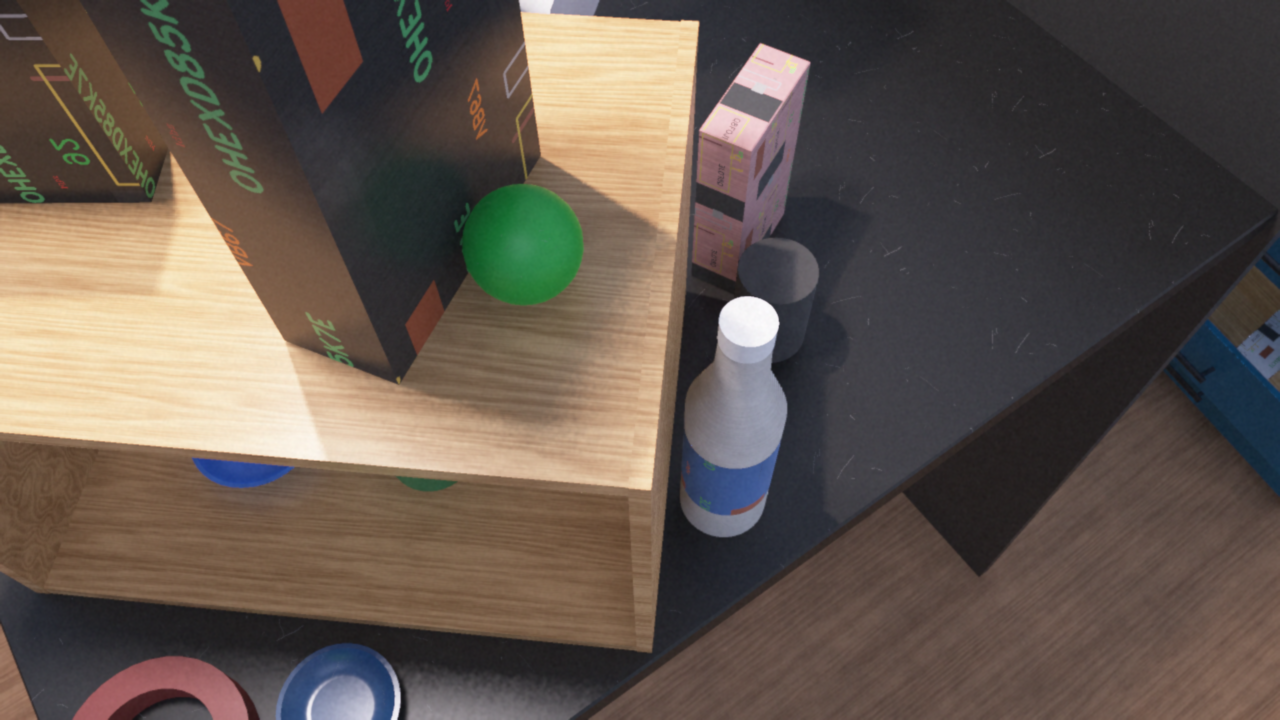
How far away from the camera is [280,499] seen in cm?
71.3

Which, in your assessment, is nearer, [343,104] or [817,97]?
[343,104]

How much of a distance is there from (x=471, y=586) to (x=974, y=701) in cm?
112.3

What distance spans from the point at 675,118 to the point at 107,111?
0.27 m

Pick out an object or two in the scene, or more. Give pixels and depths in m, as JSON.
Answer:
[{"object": "box", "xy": [746, 163], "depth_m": 0.674}, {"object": "bottle", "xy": [733, 424], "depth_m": 0.573}]

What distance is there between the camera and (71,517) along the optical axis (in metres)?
0.71

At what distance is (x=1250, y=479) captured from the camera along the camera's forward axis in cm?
171.9

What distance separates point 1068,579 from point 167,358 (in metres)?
1.52

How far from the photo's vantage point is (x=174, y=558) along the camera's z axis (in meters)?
0.69

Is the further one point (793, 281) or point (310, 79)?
point (793, 281)

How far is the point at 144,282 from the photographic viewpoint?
490 mm

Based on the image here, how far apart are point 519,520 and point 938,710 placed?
42.28 inches

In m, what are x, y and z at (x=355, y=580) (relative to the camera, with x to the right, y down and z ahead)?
(-0.190, 0.147, 0.683)

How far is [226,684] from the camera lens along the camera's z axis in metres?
0.64

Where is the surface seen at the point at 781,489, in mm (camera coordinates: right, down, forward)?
(100, 92, 723)

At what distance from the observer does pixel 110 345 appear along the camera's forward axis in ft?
1.55

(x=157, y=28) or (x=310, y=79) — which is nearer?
(x=157, y=28)

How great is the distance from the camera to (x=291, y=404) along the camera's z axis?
17.94 inches
